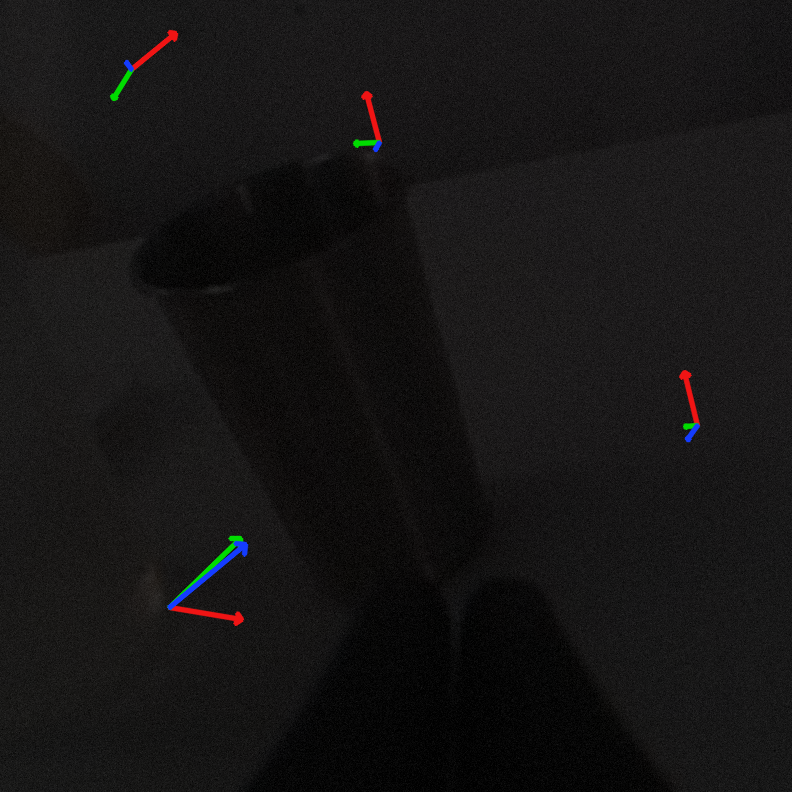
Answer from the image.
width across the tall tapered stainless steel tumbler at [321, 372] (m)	0.07
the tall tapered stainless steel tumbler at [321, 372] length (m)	0.14
